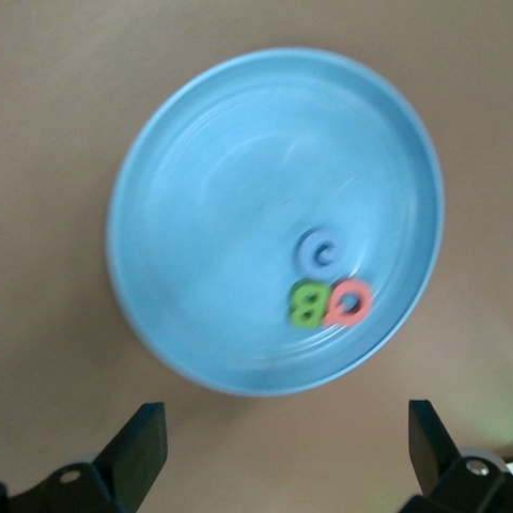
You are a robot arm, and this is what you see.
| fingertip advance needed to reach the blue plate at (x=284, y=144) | 3.5 in. |
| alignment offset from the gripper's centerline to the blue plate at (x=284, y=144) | Left 0.2 in, then up 4.6 in. |
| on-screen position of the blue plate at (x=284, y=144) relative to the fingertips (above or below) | Above. |
